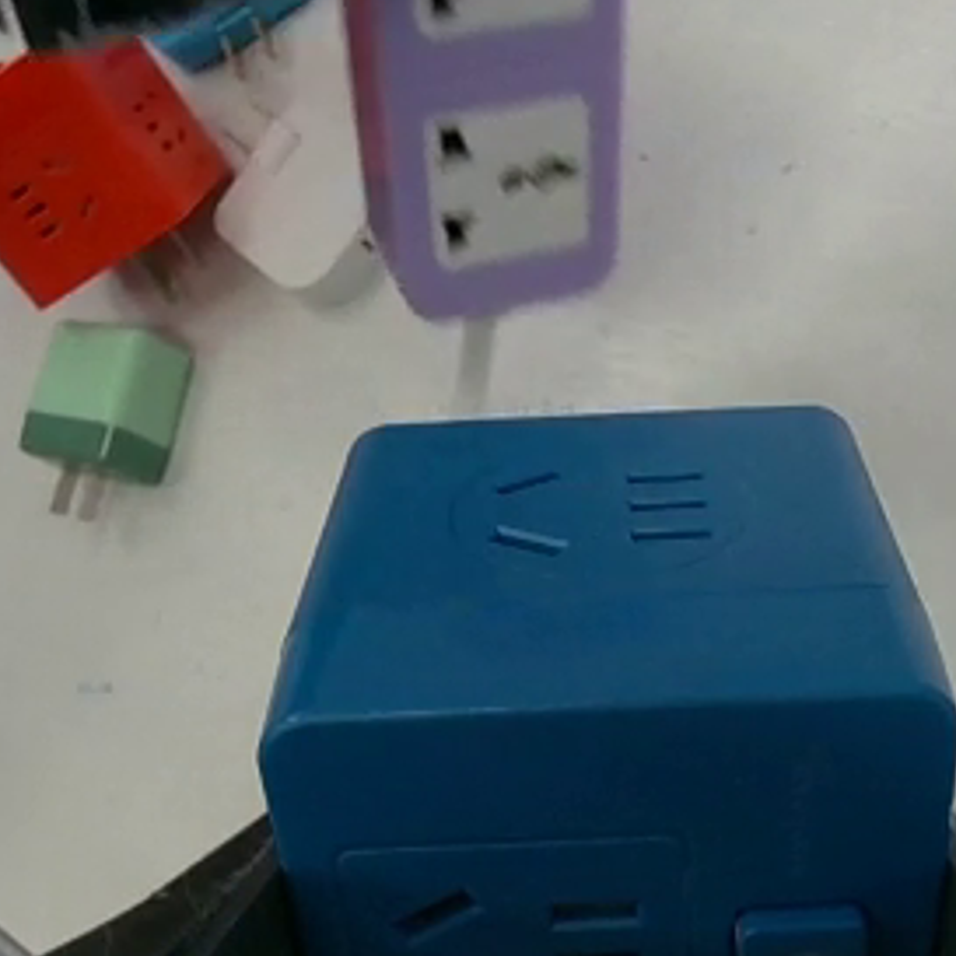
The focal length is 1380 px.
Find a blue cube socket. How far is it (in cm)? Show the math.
Position in the image: (614, 740)
Edges: (269, 802), (955, 772)
Size in pixels = sqrt((955 - 269)**2 + (802 - 772)**2) = 687 px
Real size ~ 5.8 cm
Depth = focal length * real size / size in pixels = 1380 * 5.8 / 687 = 11.7 cm
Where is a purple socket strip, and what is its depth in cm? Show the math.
Position in the image: (488, 36)
Edges: (355, 64), (621, 64)
Size in pixels = 621 - 355 = 266 px
Real size ~ 5.3 cm
Depth = focal length * real size / size in pixels = 1380 * 5.3 / 266 = 27.5 cm
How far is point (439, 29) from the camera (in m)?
0.26
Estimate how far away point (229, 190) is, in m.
0.42
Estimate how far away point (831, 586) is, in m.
0.12
